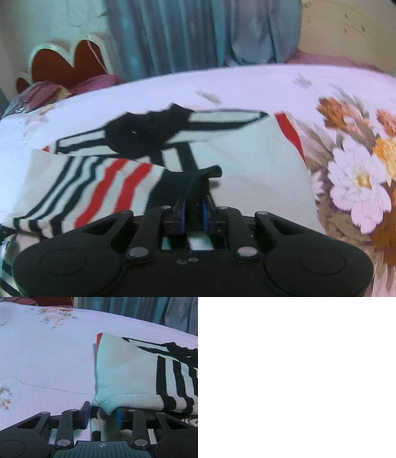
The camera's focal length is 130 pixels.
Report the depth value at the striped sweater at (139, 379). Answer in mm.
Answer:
187
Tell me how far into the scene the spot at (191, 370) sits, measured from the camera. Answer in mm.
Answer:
229
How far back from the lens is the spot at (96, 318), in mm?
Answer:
403
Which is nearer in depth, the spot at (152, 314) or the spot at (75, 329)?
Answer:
spot at (75, 329)
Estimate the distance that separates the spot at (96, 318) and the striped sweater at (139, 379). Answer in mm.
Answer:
299
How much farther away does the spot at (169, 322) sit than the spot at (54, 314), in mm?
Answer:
857
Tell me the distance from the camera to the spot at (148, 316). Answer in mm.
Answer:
1348
